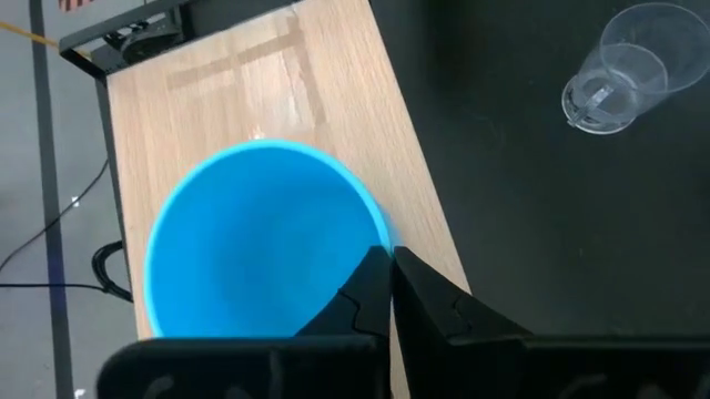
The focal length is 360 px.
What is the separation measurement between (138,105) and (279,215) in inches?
6.65

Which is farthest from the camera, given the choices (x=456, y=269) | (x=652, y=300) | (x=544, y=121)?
(x=544, y=121)

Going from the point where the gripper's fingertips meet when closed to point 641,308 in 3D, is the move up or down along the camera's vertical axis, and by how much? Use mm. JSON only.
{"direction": "down", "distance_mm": 70}

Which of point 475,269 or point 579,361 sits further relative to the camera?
point 475,269

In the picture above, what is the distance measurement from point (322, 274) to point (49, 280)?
1.671 metres

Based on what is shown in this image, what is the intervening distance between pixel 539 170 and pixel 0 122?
212.2 cm

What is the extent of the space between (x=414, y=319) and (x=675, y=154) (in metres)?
0.371

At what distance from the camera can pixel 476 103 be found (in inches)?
14.31

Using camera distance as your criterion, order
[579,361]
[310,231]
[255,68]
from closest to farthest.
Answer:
[579,361] → [310,231] → [255,68]

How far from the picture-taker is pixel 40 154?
4.826 feet

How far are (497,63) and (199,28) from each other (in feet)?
1.186

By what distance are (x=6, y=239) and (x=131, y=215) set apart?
1732 mm

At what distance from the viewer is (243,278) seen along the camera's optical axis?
156 millimetres

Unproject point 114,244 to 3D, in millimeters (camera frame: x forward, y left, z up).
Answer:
(1107, 756, -128)

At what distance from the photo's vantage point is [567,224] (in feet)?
1.067

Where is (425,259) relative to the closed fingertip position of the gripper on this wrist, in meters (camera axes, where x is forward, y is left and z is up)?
(0.089, -0.027, -0.012)

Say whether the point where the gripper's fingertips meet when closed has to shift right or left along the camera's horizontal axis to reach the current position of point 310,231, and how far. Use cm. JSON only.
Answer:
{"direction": "left", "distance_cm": 3.3}

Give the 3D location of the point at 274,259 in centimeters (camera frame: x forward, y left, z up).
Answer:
(16.7, 3.9, -2.6)

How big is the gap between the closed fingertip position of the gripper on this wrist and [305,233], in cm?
6.9

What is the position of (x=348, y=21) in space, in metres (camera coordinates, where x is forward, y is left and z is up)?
(0.238, 0.006, 0.121)

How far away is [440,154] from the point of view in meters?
0.360

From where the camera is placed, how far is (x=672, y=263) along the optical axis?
303mm

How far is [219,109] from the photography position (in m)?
0.245

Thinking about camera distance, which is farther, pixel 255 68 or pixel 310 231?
pixel 255 68

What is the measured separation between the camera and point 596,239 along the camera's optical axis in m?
0.318

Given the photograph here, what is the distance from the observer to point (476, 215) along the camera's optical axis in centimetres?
34.2
